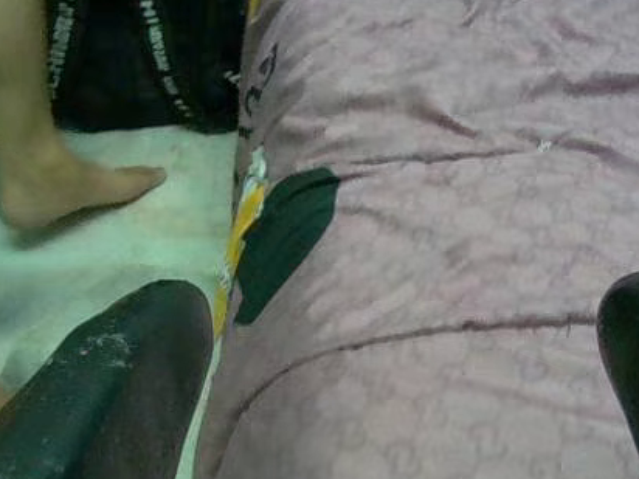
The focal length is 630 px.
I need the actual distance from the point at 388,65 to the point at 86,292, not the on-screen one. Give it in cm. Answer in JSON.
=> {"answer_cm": 56.6}
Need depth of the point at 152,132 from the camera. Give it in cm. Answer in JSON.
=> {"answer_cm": 107.4}
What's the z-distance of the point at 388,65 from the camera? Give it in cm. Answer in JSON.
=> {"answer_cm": 44.6}
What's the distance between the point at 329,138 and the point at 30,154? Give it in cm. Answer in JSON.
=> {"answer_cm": 54.7}
